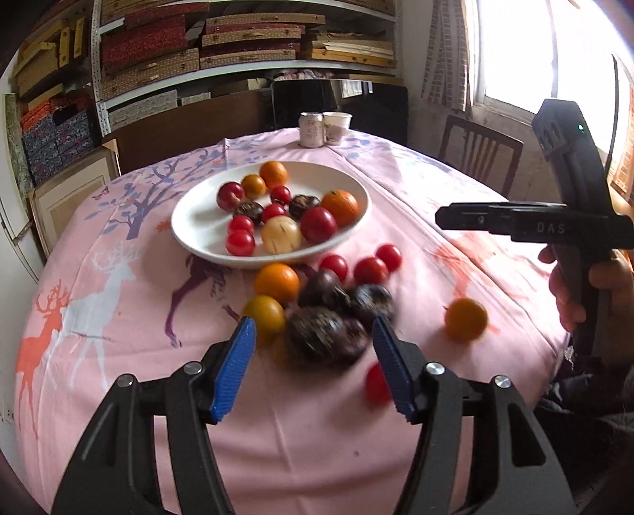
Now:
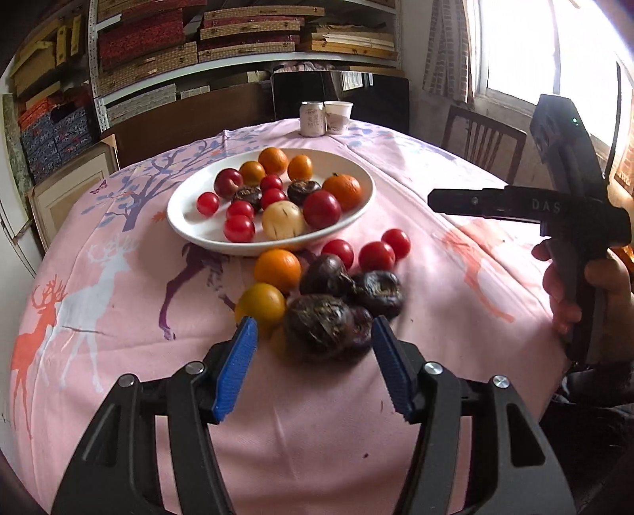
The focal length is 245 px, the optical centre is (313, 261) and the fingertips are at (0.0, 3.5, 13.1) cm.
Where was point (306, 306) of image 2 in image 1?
[303, 318]
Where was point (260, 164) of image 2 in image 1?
[260, 178]
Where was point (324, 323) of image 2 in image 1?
[319, 334]
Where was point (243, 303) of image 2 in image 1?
[245, 312]
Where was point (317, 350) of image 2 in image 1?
[313, 358]
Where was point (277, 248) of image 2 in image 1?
[276, 262]
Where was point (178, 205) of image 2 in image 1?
[181, 216]
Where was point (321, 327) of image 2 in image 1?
[317, 338]
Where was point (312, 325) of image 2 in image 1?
[309, 336]
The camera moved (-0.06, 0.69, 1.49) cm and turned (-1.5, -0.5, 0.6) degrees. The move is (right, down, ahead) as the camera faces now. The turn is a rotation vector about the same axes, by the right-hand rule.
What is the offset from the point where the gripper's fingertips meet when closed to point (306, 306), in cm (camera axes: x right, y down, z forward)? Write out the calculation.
Same point in image 1: (303, 318)
Lens distortion: small
With the camera's turn undone = (303, 318) rotated by (1.5, 0.5, -0.6) degrees = (306, 311)
Parallax in y = 311 − 306 = 5 px, too small to triangulate
Depth by eye ≈ 13.6 cm
Right of the camera = (x − centre x) × depth ÷ focal length = (306 − 313) × 13.6 ÷ 245 = -0.4 cm
Down from the camera = (y − centre y) × depth ÷ focal length = (306 − 261) × 13.6 ÷ 245 = 2.5 cm
Offset = (right, down, depth) − fingertips = (-0.4, 2.5, 13.6) − (0.0, 3.5, 13.1) = (-0.4, -1.0, 0.5) cm
Between the fingers? maybe
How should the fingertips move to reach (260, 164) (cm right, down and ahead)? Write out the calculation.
Same point in image 1: (260, 178)
Lens distortion: small
With the camera's turn undone = (260, 178) rotated by (1.5, 0.5, -0.6) degrees = (261, 172)
Parallax in y = 172 − 164 = 8 px, too small to triangulate
Depth by eye ≈ 32.0 cm
Right of the camera ≈ -7.6 cm
Down from the camera ≈ -13.6 cm
Offset = (right, down, depth) − fingertips = (-7.6, -13.6, 32.0) − (0.0, 3.5, 13.1) = (-7.6, -17.1, 18.9) cm
Between the fingers? no
